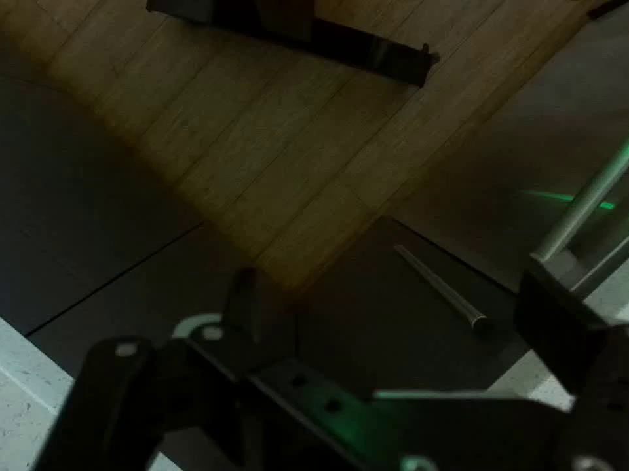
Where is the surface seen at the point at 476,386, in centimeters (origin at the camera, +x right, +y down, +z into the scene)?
(12.0, 11.3, 36.3)

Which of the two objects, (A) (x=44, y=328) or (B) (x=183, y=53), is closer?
(A) (x=44, y=328)

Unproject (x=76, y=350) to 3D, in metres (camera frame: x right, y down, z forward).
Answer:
(-0.195, 0.094, 0.387)

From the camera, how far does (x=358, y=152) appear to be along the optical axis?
1172mm

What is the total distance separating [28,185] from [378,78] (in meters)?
0.828

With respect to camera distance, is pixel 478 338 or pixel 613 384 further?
pixel 478 338

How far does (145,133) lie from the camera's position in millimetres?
1144

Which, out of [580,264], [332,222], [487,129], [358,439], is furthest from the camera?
[332,222]

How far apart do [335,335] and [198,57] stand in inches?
29.92

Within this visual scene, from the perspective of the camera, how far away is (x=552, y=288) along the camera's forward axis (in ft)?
0.476

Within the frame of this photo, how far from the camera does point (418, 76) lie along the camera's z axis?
3.702ft

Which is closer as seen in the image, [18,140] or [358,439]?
[358,439]

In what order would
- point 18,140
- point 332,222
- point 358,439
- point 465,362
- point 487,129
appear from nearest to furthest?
point 358,439
point 465,362
point 18,140
point 487,129
point 332,222

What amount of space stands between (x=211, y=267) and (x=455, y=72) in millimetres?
743

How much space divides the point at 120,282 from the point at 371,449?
525 millimetres

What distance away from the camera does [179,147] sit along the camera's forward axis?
1152 mm

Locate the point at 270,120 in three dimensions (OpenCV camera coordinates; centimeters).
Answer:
(-10.7, -27.8, 115.2)

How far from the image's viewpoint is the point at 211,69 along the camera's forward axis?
113.0cm

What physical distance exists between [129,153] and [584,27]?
108.4 centimetres

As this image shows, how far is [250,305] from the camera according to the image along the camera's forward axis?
133 millimetres

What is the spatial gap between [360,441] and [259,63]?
3.789ft

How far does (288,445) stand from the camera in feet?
0.290

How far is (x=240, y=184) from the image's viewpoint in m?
1.170
